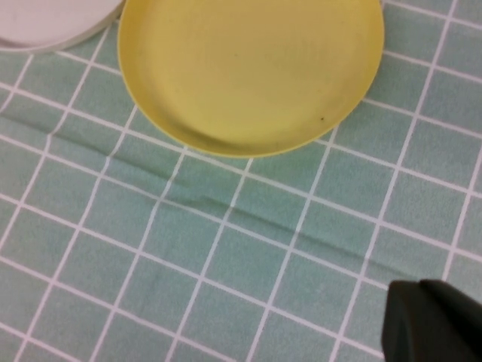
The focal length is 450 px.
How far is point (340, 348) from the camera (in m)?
0.301
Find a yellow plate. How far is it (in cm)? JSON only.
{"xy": [252, 68], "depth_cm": 34.6}
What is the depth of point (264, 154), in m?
0.307
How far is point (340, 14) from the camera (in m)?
0.348
